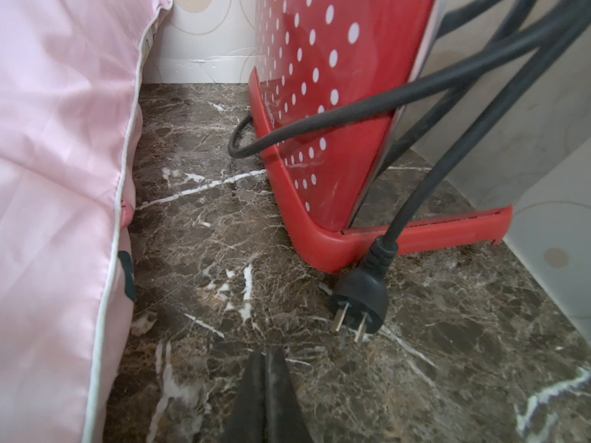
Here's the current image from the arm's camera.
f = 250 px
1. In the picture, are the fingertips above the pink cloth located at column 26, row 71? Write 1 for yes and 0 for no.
0
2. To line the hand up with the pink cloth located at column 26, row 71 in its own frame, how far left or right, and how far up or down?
132 mm left, then 96 mm up
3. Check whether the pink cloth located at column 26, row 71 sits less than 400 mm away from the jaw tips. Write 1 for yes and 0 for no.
1
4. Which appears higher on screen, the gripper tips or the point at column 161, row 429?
the gripper tips
